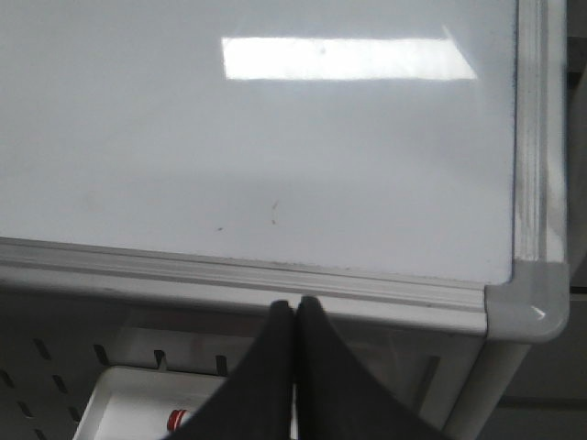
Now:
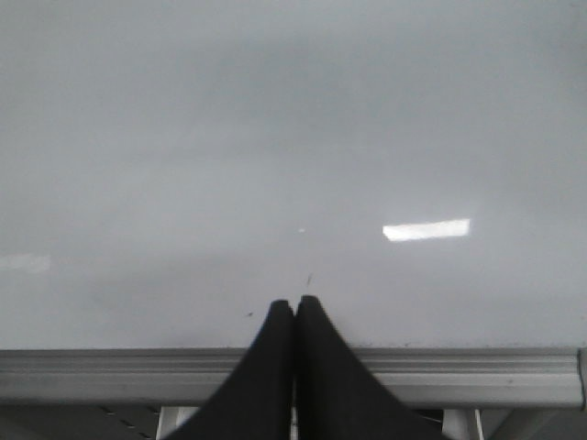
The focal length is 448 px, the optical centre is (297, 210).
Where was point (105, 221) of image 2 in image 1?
[113, 136]
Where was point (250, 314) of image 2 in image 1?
[221, 229]
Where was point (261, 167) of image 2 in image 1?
[252, 113]
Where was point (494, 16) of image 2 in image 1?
[441, 33]
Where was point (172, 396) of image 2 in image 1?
[138, 288]
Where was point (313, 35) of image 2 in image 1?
[309, 24]
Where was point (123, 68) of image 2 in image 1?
[157, 23]
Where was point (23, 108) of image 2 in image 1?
[67, 39]
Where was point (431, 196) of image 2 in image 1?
[382, 153]
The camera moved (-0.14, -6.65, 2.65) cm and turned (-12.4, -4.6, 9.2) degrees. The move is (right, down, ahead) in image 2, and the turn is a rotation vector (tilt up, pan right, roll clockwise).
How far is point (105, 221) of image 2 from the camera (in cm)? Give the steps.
Same point in image 1: (113, 136)
Lens distortion: small
Corrected for the turn = (113, 136) rotated by (12.4, 4.6, -9.2) degrees = (128, 65)
Parallax in y = 65 - 221 = -156 px
Pixels from centre = 65 - 210 = -145 px
Depth = (focal length * move down - pixels from centre * move ahead) / parallax = (448 * (-6.65) - (-145) * 2.65) / (-156) = (-2979.2 - (-384.25)) / (-156) = -2594.95 / (-156) = 16.6 cm
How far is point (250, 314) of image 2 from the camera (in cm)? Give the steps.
Same point in image 1: (221, 229)
Lens distortion: small
Corrected for the turn = (221, 229) rotated by (12.4, 4.6, -9.2) degrees = (253, 141)
Parallax in y = 141 - 314 = -173 px
Pixels from centre = 141 - 210 = -69 px
Depth = (focal length * move down - pixels from centre * move ahead) / parallax = (448 * (-6.65) - (-69) * 2.65) / (-173) = (-2979.2 - (-182.85)) / (-173) = -2796.35 / (-173) = 16.2 cm
